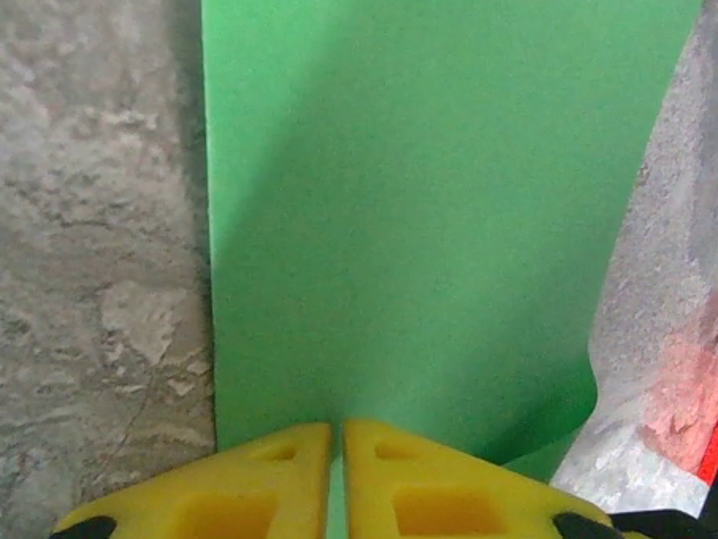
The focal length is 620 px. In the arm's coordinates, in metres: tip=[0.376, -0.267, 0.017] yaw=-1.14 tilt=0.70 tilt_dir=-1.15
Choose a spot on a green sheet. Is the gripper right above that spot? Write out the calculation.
Green sheet: at (431, 114)
Where the gripper would land: (326, 450)
Offset right in the picture ≈ 0.015 m
Offset up in the picture ≈ 0.049 m
Picture right, in the arm's axes = (cos(yaw), sin(yaw)) = (cos(-1.14), sin(-1.14)) = (0.418, -0.909)
Picture up, in the arm's axes = (-sin(yaw), cos(yaw)) = (0.909, 0.418)
Move = offset right × picture right + offset up × picture up = 0.015 × (0.418, -0.909) + 0.049 × (0.909, 0.418) = (0.051, 0.007) m
New position = tip + move = (0.376, -0.267) + (0.051, 0.007) = (0.427, -0.260) m
Distance to move = √(0.051² + 0.007²) = 0.051 m
Lined up (within 0.02 m)? 0.051 ≥ 0.02, so no
